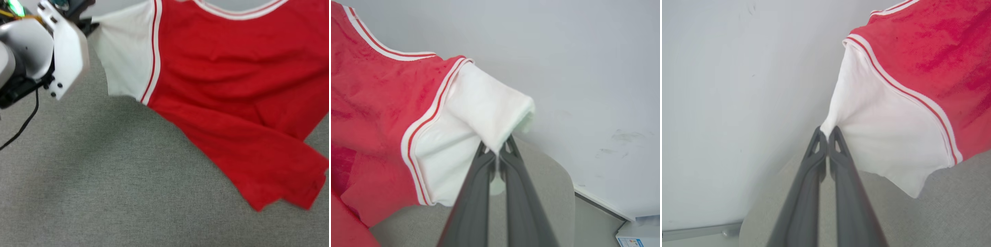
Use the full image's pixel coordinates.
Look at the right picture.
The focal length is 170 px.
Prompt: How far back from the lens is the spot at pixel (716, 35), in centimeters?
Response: 32.5 cm

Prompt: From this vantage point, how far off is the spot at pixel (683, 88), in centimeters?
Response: 35.6 cm

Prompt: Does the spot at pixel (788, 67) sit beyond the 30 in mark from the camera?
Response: No

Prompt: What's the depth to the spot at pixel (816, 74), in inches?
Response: 19.2 in

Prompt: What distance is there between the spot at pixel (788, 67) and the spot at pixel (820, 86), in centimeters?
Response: 11.9 cm

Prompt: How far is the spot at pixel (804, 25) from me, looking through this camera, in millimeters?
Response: 389 mm

